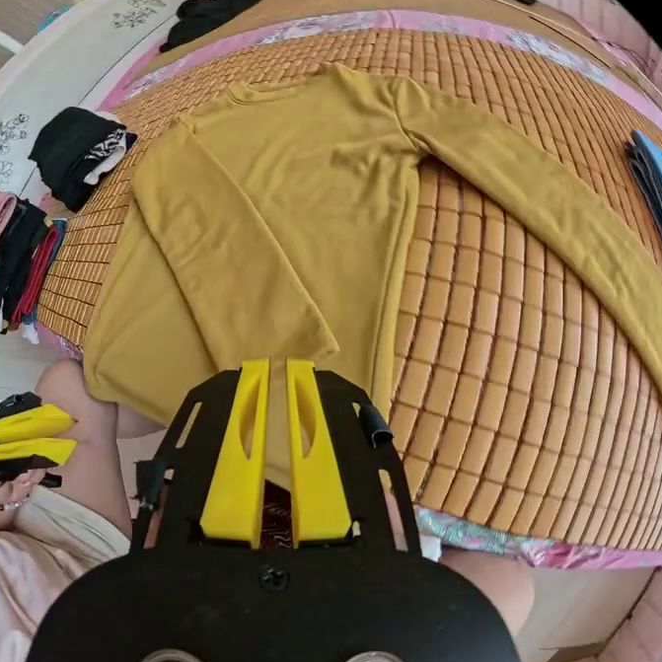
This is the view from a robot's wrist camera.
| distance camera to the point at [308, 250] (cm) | 30 |
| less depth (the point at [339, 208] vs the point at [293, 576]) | point at [293, 576] |
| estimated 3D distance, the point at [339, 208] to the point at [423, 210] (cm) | 9 |
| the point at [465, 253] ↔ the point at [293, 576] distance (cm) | 30 |
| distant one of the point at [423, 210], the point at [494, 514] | point at [423, 210] |
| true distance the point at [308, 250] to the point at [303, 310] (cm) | 7 |
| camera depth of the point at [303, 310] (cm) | 28 |
